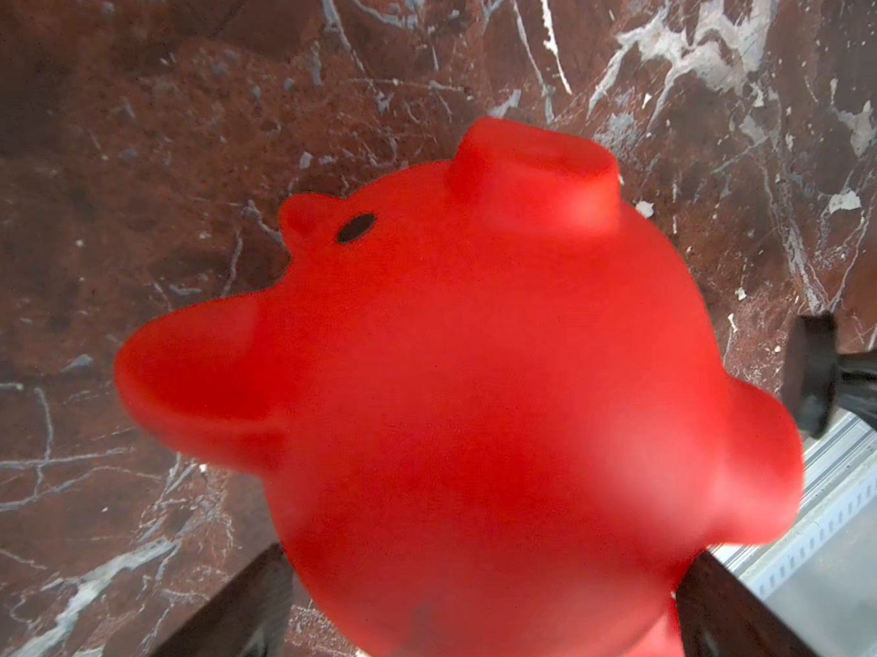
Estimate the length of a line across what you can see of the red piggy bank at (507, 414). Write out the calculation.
Real size ≈ 8.9 cm
Opposite edges: (307, 589), (682, 262)
Size in the image = √((682 − 307)² + (589 − 262)²) = 498 px
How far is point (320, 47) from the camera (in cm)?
11.7
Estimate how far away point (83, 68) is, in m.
0.10
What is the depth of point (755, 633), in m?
0.07
